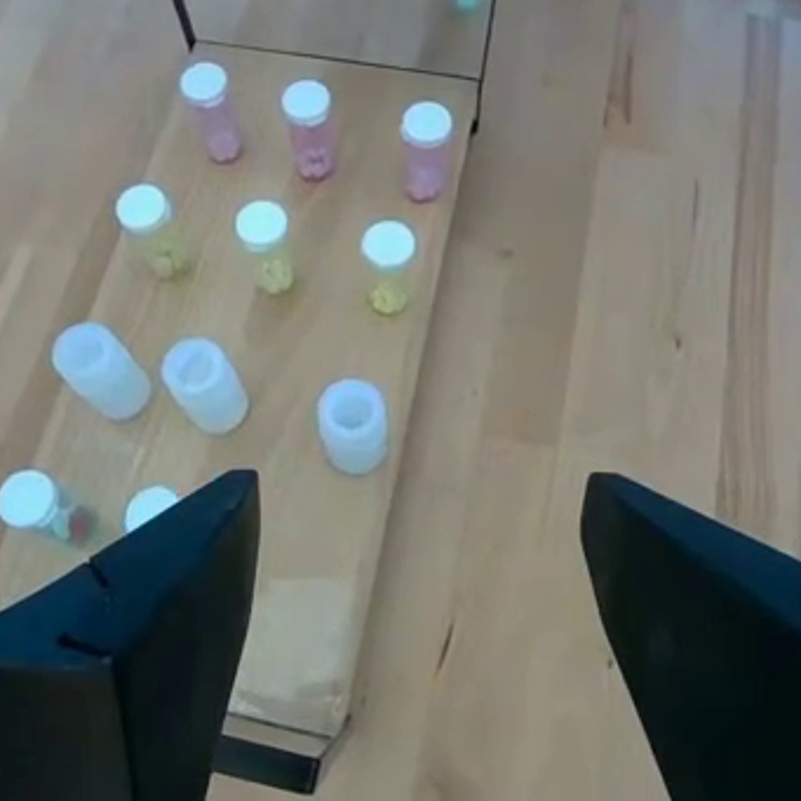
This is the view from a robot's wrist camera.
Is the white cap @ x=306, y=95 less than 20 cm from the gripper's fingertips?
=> no
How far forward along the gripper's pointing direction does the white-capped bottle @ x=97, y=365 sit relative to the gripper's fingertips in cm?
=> 25.5 cm
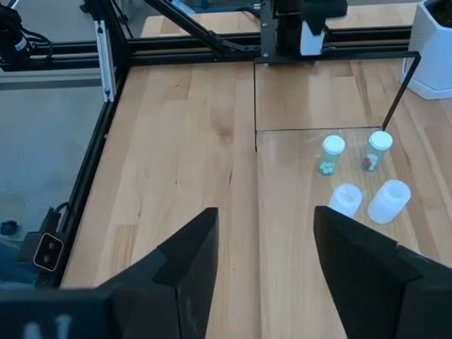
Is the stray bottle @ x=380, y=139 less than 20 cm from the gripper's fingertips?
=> no
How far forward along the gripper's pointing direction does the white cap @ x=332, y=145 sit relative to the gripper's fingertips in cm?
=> 28.1 cm
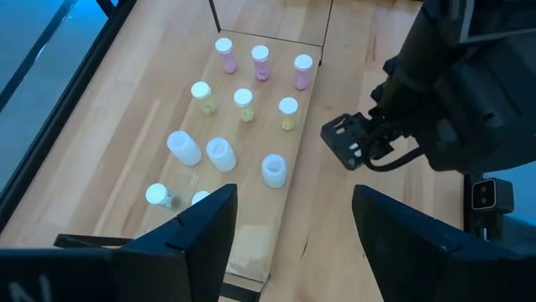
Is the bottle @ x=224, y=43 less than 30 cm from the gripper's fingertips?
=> no
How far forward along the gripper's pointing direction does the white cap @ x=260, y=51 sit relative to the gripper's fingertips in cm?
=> 35.2 cm
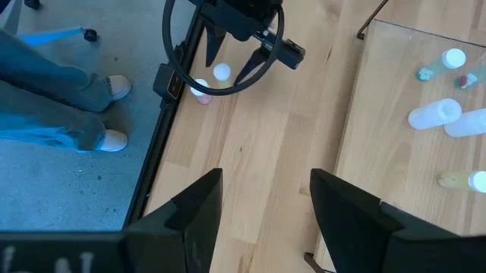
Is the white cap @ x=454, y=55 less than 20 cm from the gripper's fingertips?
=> no
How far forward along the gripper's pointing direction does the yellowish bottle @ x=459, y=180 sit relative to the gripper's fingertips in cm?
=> 19.3 cm
